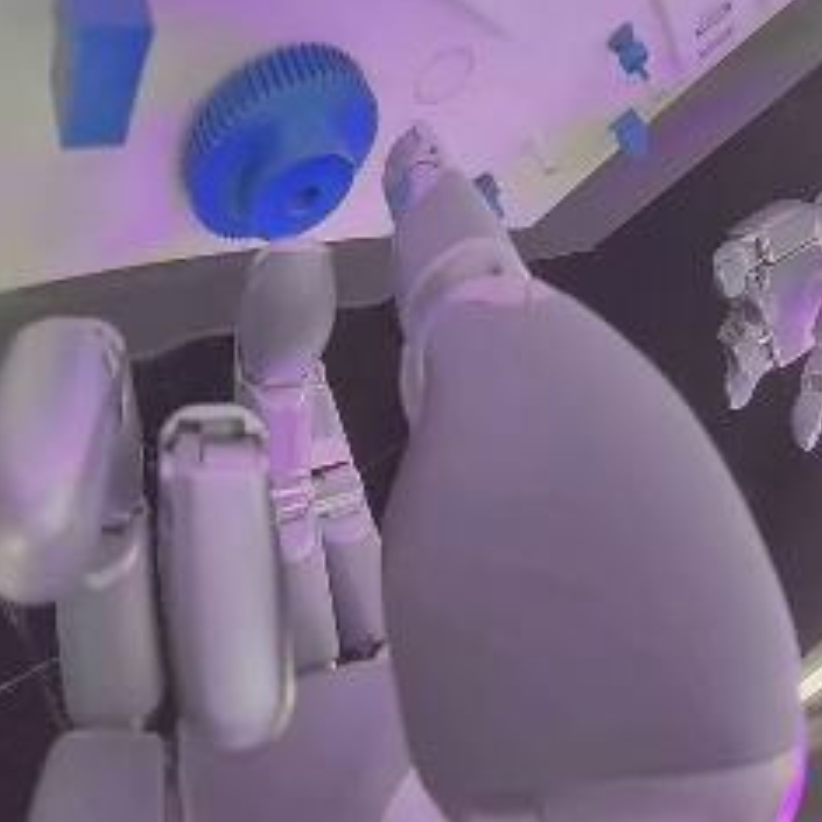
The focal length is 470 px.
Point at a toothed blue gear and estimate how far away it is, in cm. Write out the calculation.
Location: (278, 148)
Edges: (226, 235), (332, 45)
Span in pixels = sqrt((332 - 226)^2 + (235 - 45)^2) = 218 px
True span ≈ 5.3 cm
Depth = focal length * true span / span in pixels = 470 * 5.3 / 218 = 11.4 cm
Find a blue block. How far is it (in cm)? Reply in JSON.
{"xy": [103, 19], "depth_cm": 5.1}
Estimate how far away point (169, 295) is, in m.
0.179
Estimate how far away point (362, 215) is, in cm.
20.9
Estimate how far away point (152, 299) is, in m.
0.173
